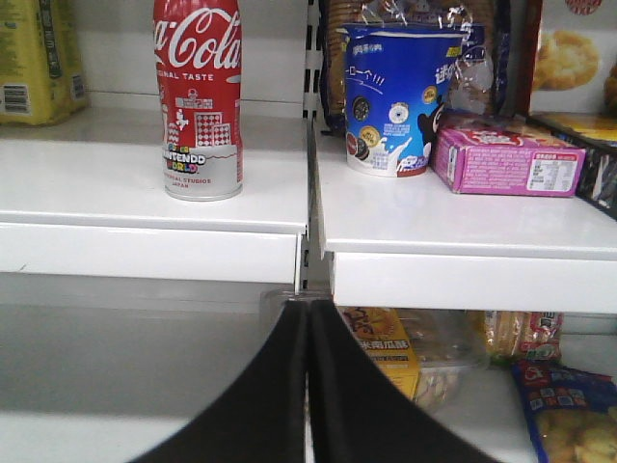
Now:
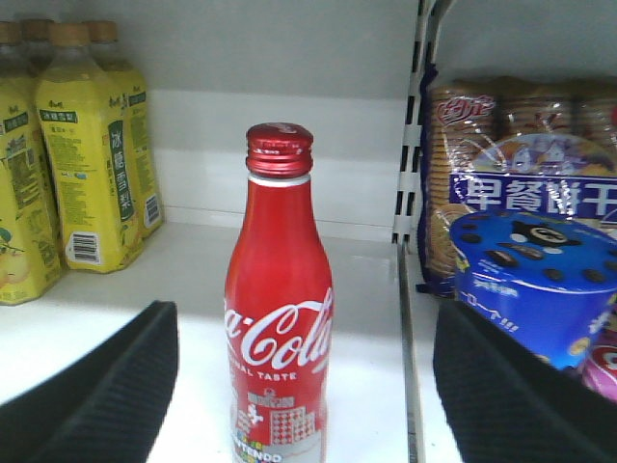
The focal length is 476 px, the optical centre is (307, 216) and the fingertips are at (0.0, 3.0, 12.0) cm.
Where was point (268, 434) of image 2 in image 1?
[193, 136]
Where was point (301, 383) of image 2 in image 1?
[217, 87]
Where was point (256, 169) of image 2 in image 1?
out of view
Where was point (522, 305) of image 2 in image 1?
[385, 57]
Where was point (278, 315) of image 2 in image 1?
[196, 16]
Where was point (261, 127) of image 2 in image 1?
out of view
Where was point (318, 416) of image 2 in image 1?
[233, 133]
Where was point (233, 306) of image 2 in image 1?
[161, 17]
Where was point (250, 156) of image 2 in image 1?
out of view
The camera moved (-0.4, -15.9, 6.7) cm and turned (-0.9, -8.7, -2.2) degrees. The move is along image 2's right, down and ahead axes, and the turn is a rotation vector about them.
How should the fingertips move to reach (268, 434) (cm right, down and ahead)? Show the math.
Match in image 1: (193, 136)
Lens distortion: small
With the camera's turn undone = (193, 136) rotated by (0.9, 8.7, 2.2) degrees = (270, 127)
Parallax in y = 127 - 434 = -307 px
Pixels from centre = 127 - 216 = -89 px
Depth = (focal length * move down - pixels from centre * move ahead) / parallax = (476 * (-15.9) - (-89) * 6.7) / (-307) = (-7568.4 - (-596.3)) / (-307) = -6972.1 / (-307) = 22.7 cm
Right of the camera = (x - centre x) * depth / focal length = (268 - 307) * 22.7 / 476 = -1.9 cm
Down from the camera = (y - centre y) * depth / focal length = (434 - 216) * 22.7 / 476 = 10.4 cm
Offset = (right, down, depth) - fingertips = (-1.9, 10.4, 22.7) - (0.0, 3.0, 12.0) = (-1.9, 7.4, 10.7) cm
Between the fingers? no
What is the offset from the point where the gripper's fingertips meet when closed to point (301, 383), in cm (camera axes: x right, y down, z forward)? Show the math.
Match in image 1: (217, 87)
Lens distortion: small
With the camera's turn undone = (217, 87) rotated by (0.9, 8.7, 2.2) degrees = (295, 79)
Parallax in y = 79 - 383 = -304 px
Pixels from centre = 79 - 216 = -137 px
Depth = (focal length * move down - pixels from centre * move ahead) / parallax = (476 * (-15.9) - (-137) * 6.7) / (-304) = (-7568.4 - (-917.9)) / (-304) = -6650.5 / (-304) = 21.9 cm
Right of the camera = (x - centre x) * depth / focal length = (301 - 307) * 21.9 / 476 = -0.3 cm
Down from the camera = (y - centre y) * depth / focal length = (383 - 216) * 21.9 / 476 = 7.7 cm
Offset = (right, down, depth) - fingertips = (-0.3, 7.7, 21.9) - (0.0, 3.0, 12.0) = (-0.3, 4.7, 9.9) cm
Between the fingers? no
